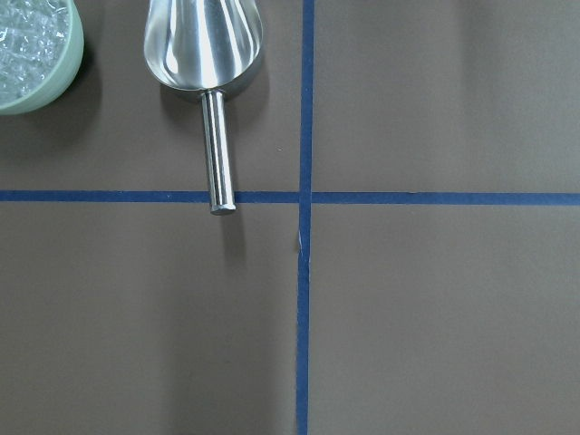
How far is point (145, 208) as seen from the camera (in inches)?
14.28

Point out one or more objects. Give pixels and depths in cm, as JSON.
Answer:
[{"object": "steel scoop", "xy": [204, 36], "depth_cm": 34.5}]

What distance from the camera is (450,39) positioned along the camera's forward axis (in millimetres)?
358

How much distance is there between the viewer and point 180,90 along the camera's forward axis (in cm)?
32.3

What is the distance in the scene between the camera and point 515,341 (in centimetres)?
33.4

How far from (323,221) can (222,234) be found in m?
0.086

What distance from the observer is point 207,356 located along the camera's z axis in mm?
349

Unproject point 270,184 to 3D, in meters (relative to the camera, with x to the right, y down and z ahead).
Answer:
(-0.018, -0.027, 0.357)

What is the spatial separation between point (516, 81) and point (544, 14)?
63mm

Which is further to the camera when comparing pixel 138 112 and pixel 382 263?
pixel 138 112

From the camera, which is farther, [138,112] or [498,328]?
[138,112]

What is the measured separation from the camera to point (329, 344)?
343 mm

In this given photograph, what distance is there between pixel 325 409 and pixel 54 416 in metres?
0.229

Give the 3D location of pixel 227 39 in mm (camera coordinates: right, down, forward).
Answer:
(-53, -145, 343)

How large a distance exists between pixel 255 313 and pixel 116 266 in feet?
0.414

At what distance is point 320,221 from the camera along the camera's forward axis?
352 millimetres

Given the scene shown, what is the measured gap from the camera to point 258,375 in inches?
13.58
